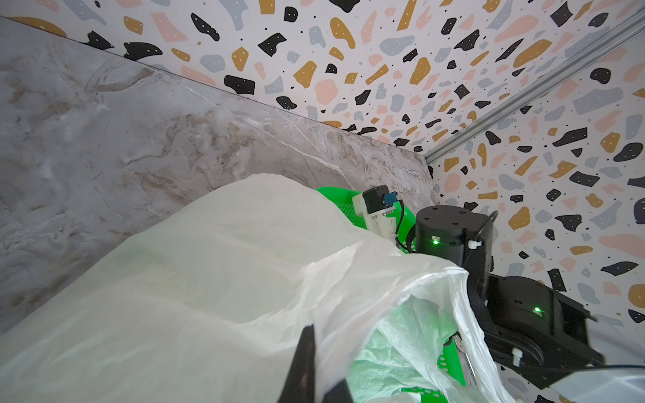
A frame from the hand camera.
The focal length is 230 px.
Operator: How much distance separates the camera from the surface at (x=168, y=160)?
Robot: 32.0 cm
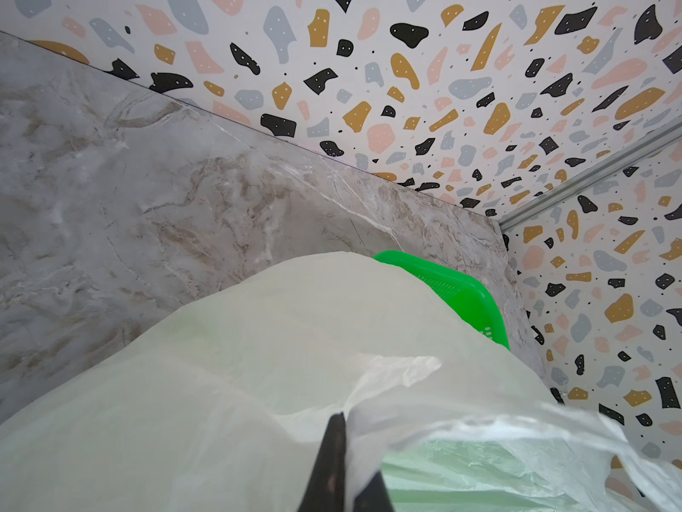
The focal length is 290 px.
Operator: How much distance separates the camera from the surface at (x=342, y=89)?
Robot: 43.8 cm
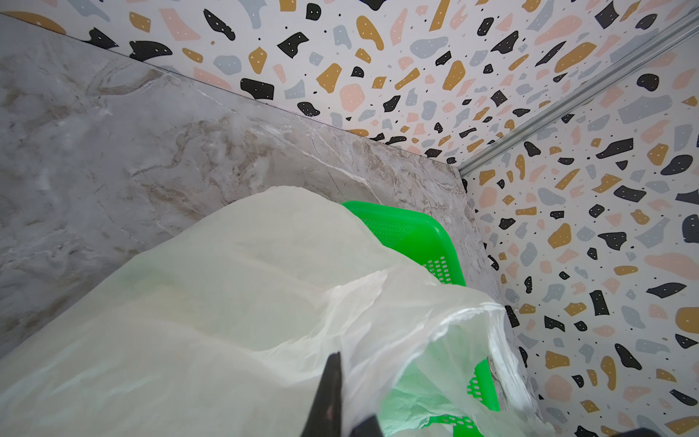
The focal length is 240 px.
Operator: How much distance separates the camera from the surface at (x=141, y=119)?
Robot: 31.2 cm
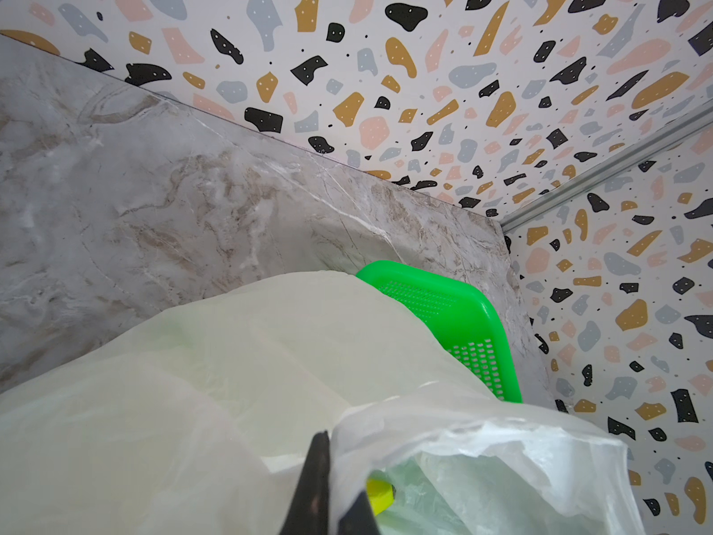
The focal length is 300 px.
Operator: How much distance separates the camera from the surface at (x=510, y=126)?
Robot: 55.4 cm
